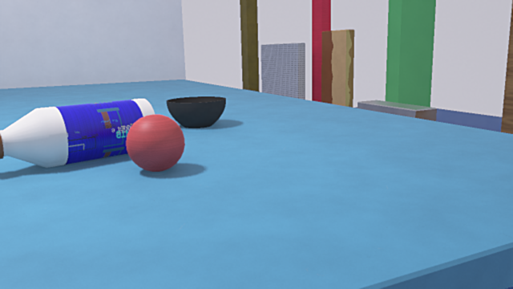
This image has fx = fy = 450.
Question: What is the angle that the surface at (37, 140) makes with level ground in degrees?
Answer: 84

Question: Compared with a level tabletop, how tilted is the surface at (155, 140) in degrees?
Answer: 75

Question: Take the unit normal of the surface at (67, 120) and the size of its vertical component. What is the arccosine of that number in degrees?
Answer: 51

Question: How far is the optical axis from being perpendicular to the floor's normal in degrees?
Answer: 12

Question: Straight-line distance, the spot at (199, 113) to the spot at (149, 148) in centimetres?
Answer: 26

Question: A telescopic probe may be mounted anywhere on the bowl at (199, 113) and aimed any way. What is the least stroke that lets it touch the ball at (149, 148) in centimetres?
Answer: 19

